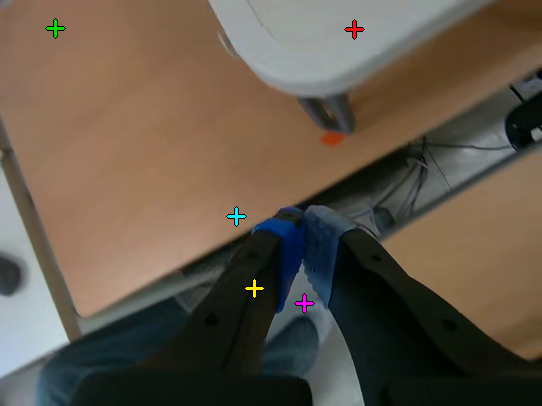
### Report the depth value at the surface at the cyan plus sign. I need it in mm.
466 millimetres.

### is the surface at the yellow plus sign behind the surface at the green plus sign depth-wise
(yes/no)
no

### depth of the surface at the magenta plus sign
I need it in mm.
Close to 1179 millimetres.

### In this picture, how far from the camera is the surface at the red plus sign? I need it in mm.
Roughly 184 millimetres from the viewpoint.

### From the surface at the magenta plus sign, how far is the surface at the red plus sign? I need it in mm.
Straight line: 1087 millimetres.

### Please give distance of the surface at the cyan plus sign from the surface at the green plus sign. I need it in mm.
Just about 438 millimetres.

